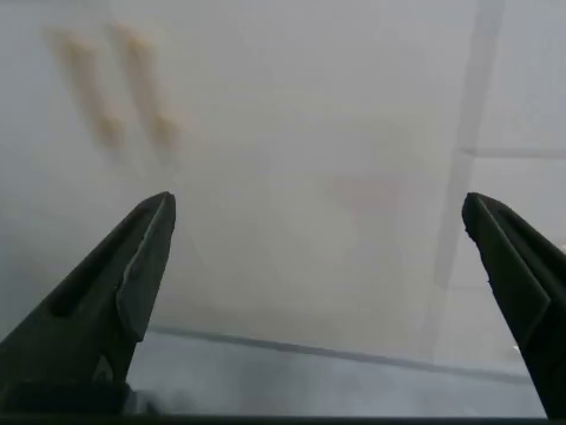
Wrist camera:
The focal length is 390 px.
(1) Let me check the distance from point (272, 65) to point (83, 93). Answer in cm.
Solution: 25.8 cm
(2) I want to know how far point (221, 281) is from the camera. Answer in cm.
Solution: 73.9 cm
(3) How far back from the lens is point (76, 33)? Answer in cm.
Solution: 44.8 cm
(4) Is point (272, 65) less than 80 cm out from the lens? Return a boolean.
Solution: true
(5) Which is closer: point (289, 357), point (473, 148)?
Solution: point (473, 148)
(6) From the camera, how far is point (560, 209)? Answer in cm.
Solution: 48.6 cm
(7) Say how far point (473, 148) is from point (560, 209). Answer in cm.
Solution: 15.2 cm
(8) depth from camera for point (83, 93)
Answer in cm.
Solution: 50.6 cm
